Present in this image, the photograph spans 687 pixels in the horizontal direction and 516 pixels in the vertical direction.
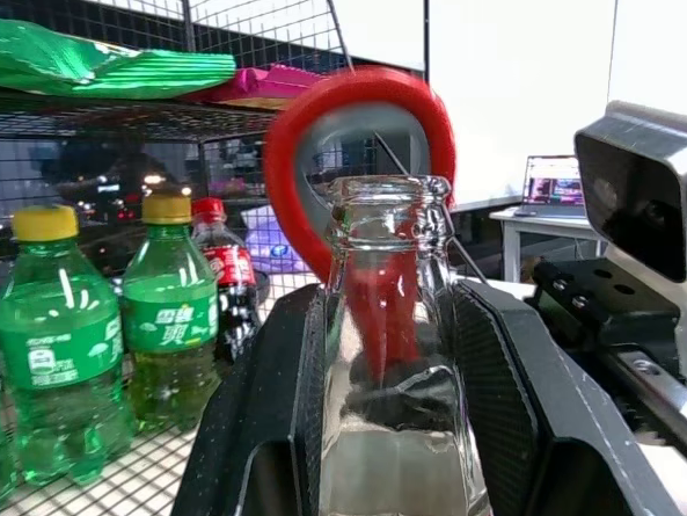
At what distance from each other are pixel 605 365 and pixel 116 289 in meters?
0.31

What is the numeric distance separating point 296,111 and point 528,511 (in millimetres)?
81

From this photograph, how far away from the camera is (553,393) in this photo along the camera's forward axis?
61 mm

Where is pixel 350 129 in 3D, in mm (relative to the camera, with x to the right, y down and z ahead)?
(2, -28, 99)

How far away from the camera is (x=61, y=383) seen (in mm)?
250

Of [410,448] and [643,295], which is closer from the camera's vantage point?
[410,448]

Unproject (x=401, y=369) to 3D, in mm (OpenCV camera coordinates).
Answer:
(11, 21, 87)

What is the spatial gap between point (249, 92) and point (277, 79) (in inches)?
0.61

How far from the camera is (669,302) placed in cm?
13.6

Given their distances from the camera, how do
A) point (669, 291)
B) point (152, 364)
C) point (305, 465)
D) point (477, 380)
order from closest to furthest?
point (305, 465) → point (477, 380) → point (669, 291) → point (152, 364)

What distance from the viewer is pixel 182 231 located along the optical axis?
31.1 cm

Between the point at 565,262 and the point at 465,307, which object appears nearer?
the point at 465,307

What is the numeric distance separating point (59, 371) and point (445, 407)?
240 mm

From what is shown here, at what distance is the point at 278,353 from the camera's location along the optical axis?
0.07m

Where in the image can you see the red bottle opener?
(360, 138)

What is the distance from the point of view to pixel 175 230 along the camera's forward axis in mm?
306

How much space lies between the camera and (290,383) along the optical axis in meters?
0.07

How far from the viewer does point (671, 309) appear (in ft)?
0.44
